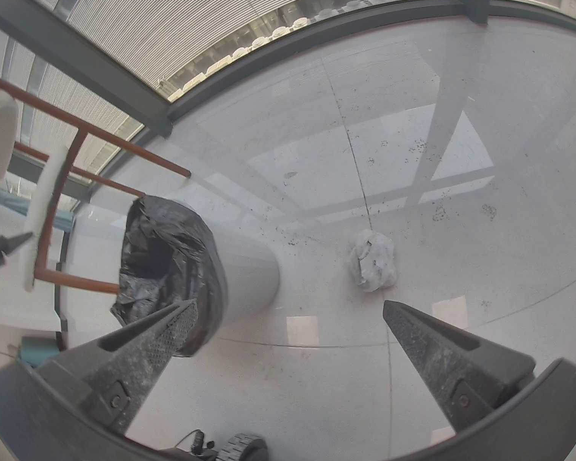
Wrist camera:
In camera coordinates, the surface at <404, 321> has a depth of 7.7 cm.
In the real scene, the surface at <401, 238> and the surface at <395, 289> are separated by 9.9 cm, point to point.
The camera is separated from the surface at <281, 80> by 59.3 cm.
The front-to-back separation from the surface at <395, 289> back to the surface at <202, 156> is 32.6 cm.
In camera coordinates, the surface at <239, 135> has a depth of 59.9 cm.
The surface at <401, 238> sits 35.0 cm from the camera.
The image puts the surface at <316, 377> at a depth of 35.3 cm.
